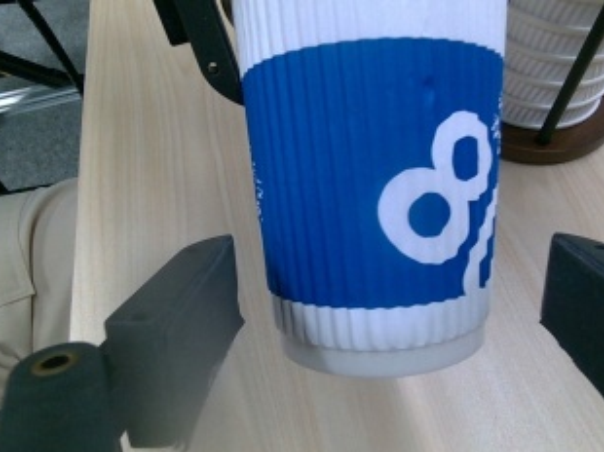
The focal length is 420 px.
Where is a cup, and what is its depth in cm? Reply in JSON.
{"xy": [373, 75], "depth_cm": 7.9}
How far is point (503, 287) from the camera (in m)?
0.207
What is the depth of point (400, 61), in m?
0.079
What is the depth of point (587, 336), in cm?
8.4
